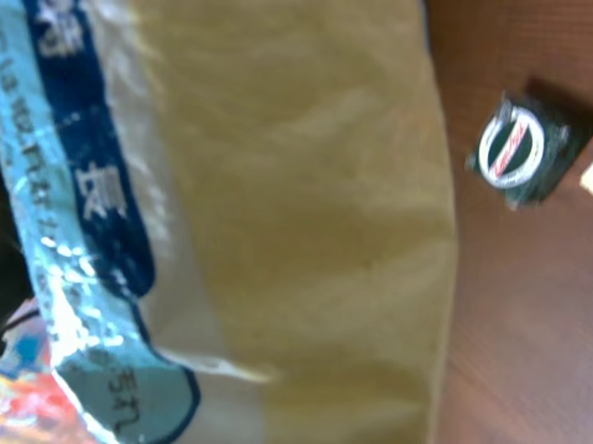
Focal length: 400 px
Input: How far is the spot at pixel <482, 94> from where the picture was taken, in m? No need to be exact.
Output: 0.36 metres.
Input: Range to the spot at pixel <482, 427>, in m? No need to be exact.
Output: 0.38 metres.
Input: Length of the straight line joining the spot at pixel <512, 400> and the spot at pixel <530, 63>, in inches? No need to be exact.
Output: 11 inches.
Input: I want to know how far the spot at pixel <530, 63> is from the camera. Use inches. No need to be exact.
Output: 13 inches.
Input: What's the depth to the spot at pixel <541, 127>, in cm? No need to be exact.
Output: 29 centimetres.
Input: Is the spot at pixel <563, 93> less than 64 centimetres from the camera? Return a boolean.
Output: True
